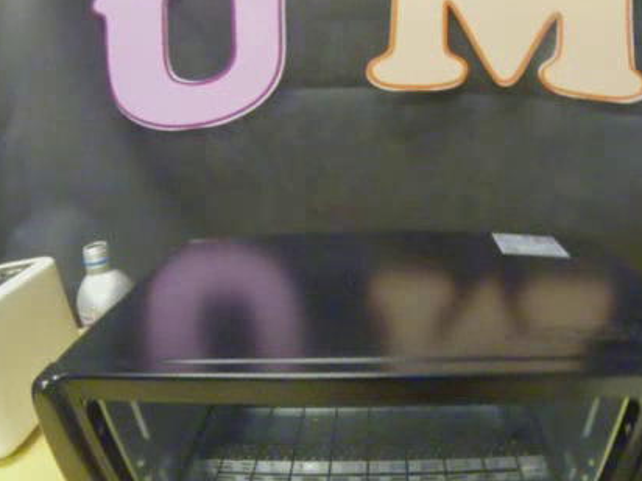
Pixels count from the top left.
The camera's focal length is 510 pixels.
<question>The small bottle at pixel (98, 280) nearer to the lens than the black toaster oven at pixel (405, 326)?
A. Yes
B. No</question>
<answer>B. No</answer>
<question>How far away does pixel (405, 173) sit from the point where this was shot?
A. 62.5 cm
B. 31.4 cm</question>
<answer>A. 62.5 cm</answer>
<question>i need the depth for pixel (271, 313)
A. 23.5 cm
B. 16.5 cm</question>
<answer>A. 23.5 cm</answer>
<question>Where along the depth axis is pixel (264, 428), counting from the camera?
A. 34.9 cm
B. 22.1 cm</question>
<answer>A. 34.9 cm</answer>
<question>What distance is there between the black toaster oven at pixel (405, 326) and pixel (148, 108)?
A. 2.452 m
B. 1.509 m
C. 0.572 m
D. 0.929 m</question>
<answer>C. 0.572 m</answer>
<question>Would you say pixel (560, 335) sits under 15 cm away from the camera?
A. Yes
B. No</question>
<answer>B. No</answer>
